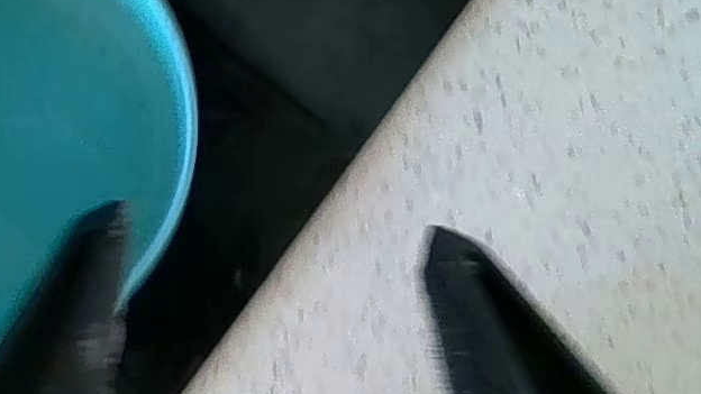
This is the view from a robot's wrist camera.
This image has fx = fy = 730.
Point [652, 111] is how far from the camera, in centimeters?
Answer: 28.1 centimeters
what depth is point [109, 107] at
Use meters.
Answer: 0.201 meters
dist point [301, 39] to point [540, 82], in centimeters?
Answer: 8.4 centimeters
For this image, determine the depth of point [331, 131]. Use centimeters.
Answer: 24.3 centimeters
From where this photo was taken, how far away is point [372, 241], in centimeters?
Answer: 24.8 centimeters
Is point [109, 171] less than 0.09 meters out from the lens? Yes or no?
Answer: no
